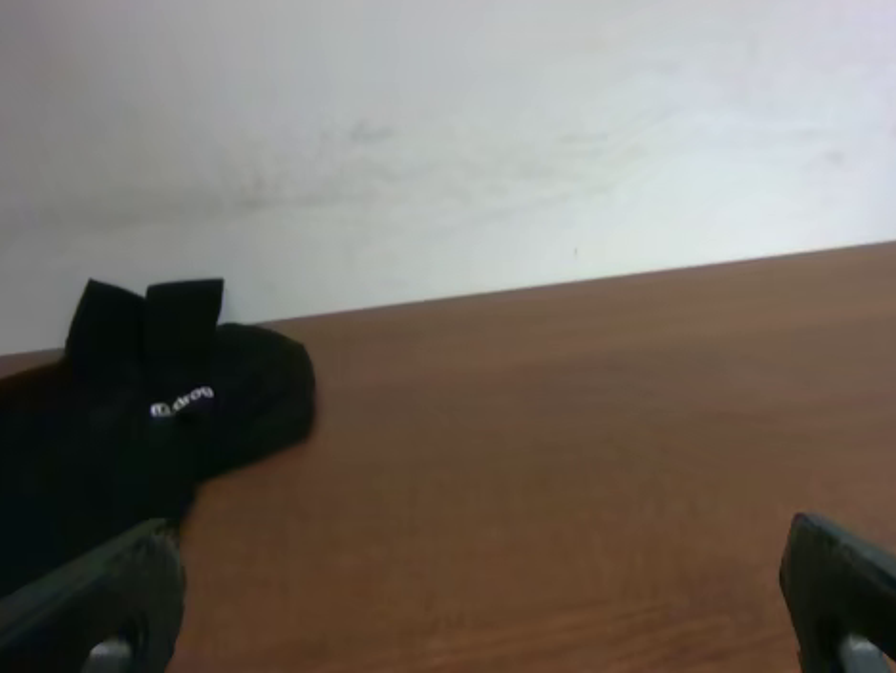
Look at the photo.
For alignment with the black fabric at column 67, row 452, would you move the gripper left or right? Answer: left
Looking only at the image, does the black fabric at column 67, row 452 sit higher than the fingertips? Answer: yes
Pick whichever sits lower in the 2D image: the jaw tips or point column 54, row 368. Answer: the jaw tips
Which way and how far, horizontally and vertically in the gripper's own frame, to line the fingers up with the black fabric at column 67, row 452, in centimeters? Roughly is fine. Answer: left 29 centimeters, down 19 centimeters
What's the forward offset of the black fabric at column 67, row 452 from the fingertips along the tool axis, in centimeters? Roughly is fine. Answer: approx. 28 centimeters
